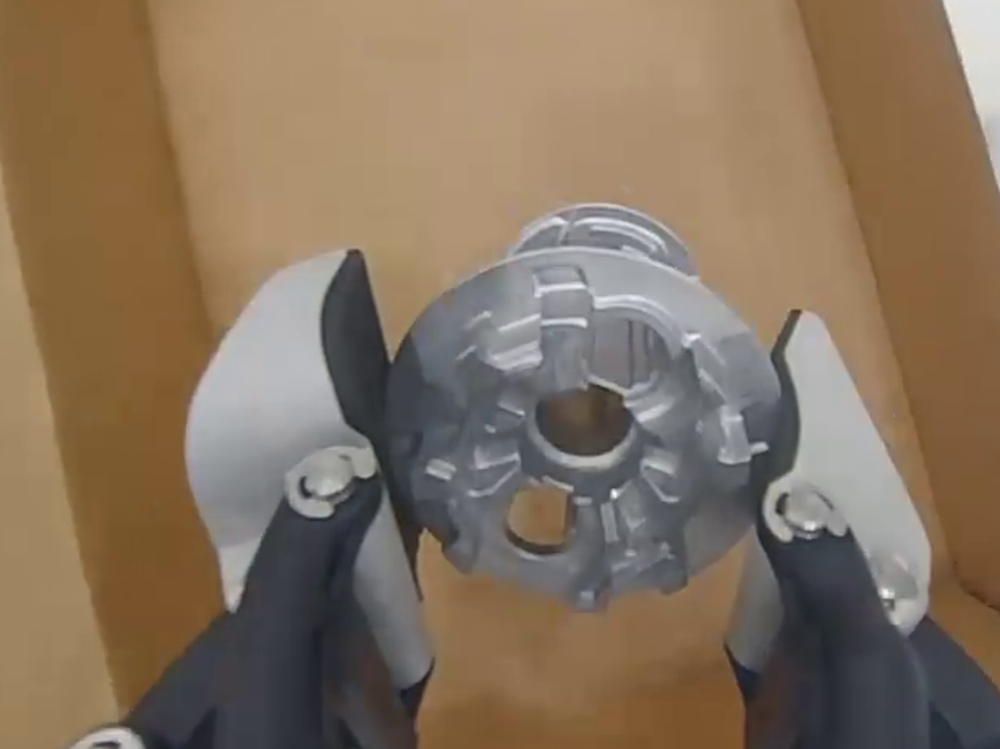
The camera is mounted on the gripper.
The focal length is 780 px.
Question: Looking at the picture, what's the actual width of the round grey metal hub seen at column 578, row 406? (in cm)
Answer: approx. 5.6 cm

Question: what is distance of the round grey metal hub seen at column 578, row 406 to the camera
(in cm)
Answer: approx. 11.9 cm

